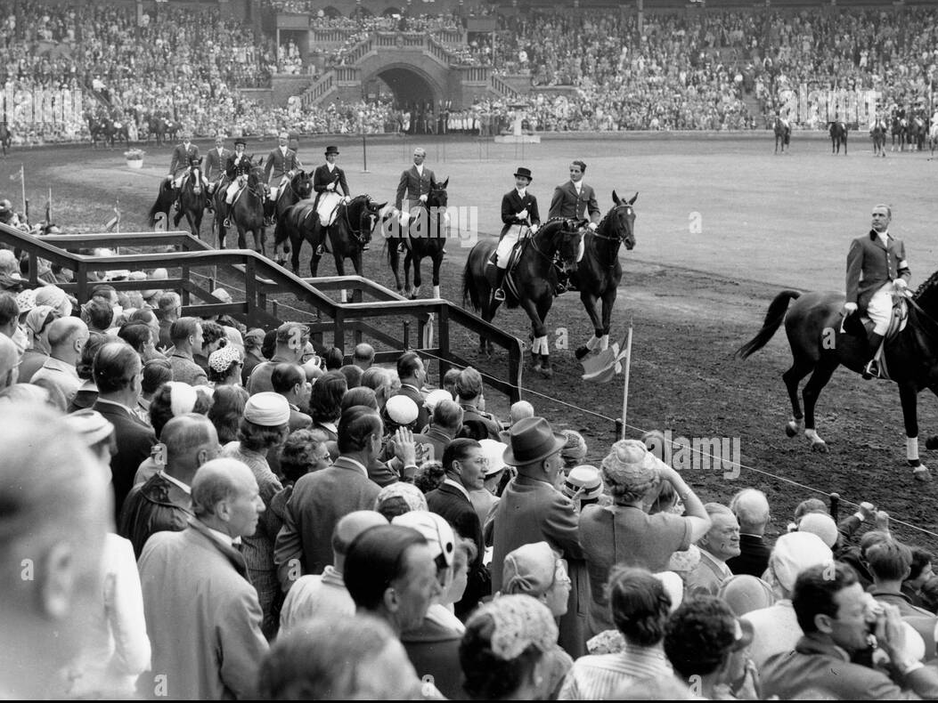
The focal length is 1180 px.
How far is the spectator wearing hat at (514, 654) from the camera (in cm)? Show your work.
Endpoints: (458, 657), (568, 657)
True size ~ 27.6 cm
Size in the image = 568 - 458 = 110 px
Distance = focal length * true size / size in the image = 1180 * 27.6 / 110 = 296.1 cm
